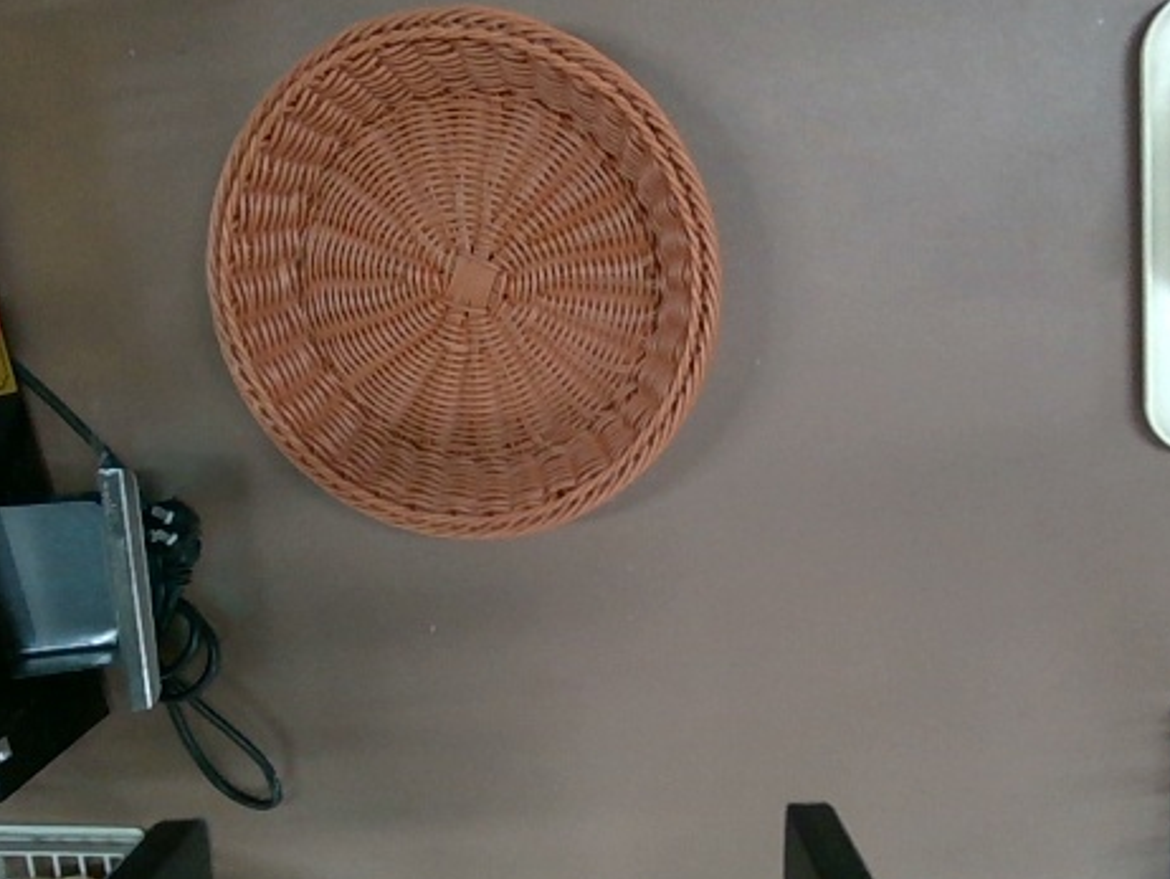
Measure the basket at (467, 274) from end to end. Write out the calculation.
Real size ≈ 29.2 cm
Edge pixels: (464, 8), (464, 535)
Size in pixels = 535 − 8 = 527 px
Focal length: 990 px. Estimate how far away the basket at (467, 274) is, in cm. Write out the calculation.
Depth = focal length × real size ÷ size in pixels = 990 × 29.2 ÷ 527 = 54.9 cm
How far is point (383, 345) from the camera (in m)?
0.606
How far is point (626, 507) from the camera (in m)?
0.636
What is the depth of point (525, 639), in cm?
66.2
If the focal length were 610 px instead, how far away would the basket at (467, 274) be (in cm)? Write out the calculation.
Depth = focal length × real size ÷ size in pixels = 610 × 29.2 ÷ 527 = 33.8 cm
